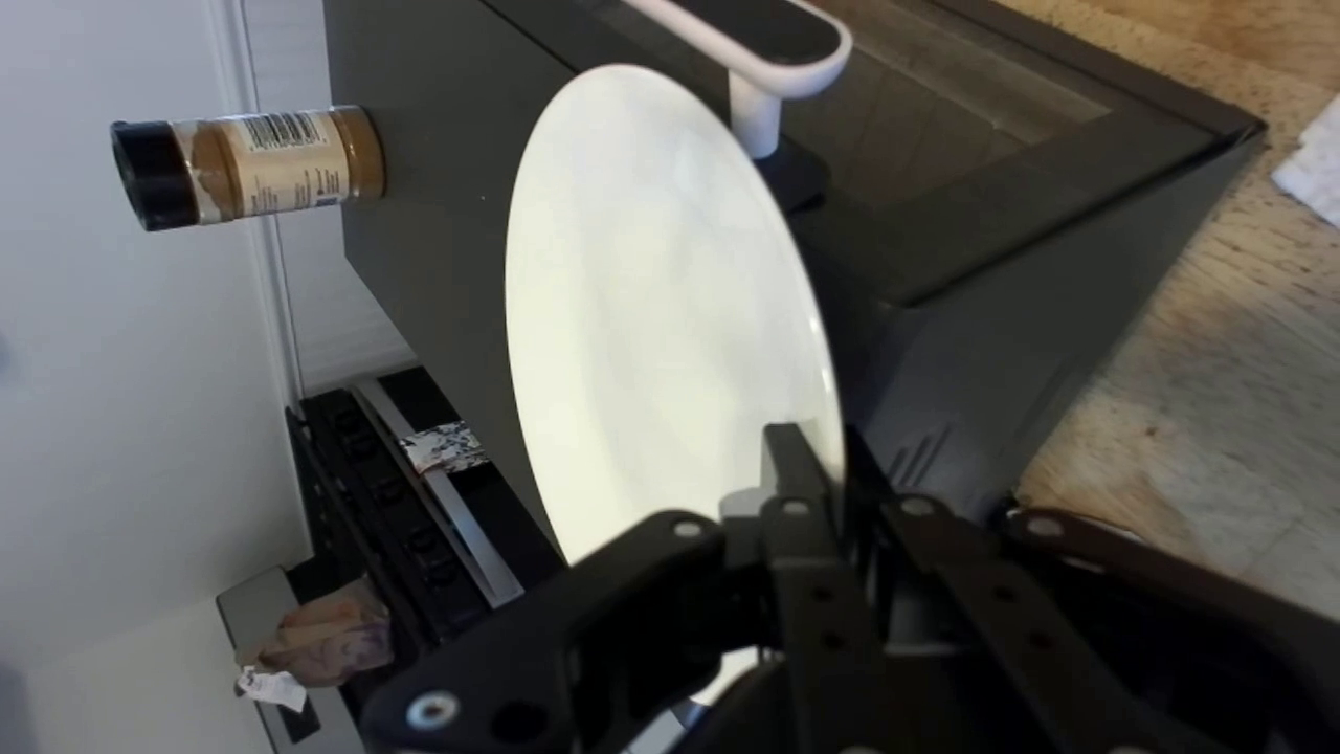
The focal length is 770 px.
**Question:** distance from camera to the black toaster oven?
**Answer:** Approx. 31 cm

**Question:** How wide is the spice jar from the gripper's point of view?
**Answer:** Approx. 4 cm

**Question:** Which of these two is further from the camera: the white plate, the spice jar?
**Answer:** The spice jar

